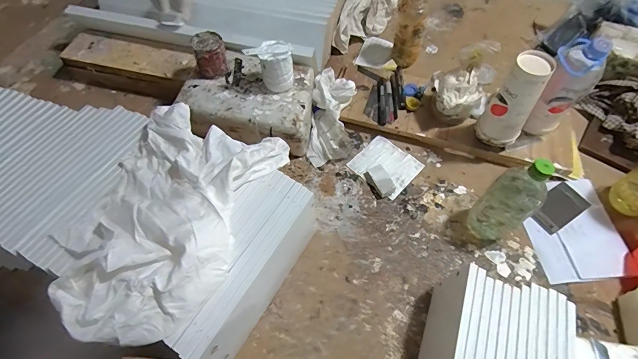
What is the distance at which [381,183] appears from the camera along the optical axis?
71.9cm

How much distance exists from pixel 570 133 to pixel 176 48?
3.065 feet

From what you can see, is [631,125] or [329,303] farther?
[631,125]

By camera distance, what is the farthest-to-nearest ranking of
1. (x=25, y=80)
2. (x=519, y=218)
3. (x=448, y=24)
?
(x=448, y=24), (x=25, y=80), (x=519, y=218)

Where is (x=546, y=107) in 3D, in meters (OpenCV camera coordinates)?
(0.467, -0.148, 0.716)

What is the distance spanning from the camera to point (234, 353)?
0.536 metres

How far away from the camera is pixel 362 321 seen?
0.588 metres

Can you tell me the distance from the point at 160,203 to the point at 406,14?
67.0cm

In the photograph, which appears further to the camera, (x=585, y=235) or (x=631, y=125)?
(x=631, y=125)

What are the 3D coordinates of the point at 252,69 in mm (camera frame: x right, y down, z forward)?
(-147, -242, 769)

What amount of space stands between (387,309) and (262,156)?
338 millimetres

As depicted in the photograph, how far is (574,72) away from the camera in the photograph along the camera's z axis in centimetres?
62.3

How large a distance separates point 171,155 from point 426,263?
496 millimetres

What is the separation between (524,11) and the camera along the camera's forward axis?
3.239 ft

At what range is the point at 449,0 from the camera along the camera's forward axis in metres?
1.025

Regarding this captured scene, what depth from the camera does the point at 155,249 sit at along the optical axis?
1.519 feet

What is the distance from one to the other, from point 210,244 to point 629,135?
88.4 cm

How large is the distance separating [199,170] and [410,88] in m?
0.533

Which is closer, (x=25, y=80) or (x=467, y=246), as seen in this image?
(x=467, y=246)

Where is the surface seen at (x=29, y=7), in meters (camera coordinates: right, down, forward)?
(-0.832, -0.495, 1.003)

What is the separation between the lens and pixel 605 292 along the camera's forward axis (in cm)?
63.2

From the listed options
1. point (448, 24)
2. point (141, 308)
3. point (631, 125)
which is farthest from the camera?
point (448, 24)

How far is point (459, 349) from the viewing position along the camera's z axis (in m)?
0.453
